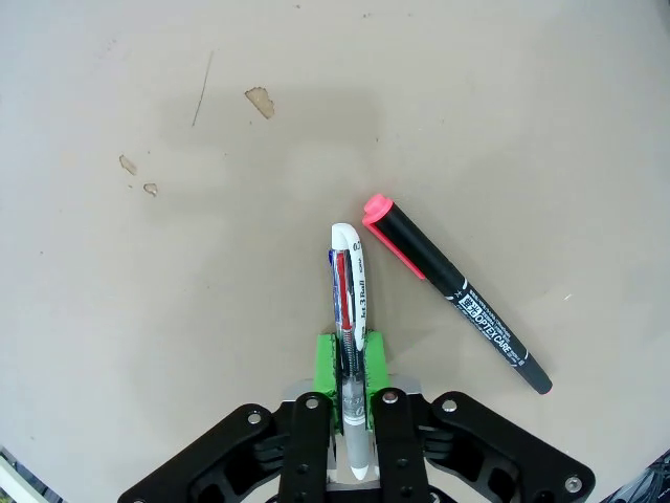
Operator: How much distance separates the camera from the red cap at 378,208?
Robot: Close to 13.2 cm.
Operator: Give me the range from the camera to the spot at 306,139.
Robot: I'd estimate 12.9 cm.
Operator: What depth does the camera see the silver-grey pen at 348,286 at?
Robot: It's about 14.1 cm away.
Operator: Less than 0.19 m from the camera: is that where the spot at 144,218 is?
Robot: Yes
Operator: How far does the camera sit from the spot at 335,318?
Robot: Looks like 15.5 cm.
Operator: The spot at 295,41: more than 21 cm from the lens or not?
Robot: No
